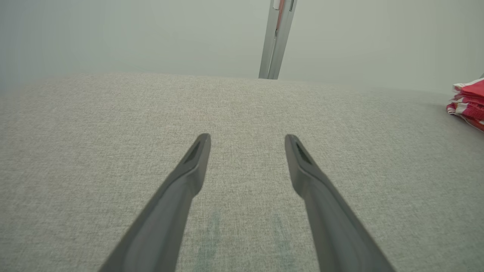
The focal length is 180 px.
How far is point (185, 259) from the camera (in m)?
0.12
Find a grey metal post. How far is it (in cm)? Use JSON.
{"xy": [276, 37], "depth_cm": 60.7}
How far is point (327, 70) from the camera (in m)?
0.69
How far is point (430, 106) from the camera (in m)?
0.36
